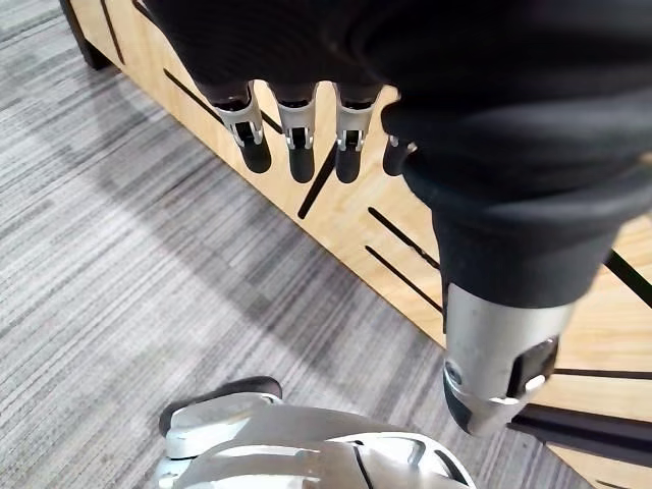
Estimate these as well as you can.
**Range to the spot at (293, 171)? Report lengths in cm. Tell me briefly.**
The distance between the lens and the spot at (293, 171) is 18.4cm.

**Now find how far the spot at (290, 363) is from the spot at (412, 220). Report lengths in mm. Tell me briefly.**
The distance separating the spot at (412, 220) and the spot at (290, 363) is roughly 341mm.

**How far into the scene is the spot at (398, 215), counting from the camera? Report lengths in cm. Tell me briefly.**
In this image, the depth of the spot at (398, 215) is roughly 45.7cm.

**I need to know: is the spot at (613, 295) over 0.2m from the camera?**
yes

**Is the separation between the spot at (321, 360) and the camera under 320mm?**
no

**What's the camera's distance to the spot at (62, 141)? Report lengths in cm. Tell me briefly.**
The spot at (62, 141) sits 59.7cm from the camera.

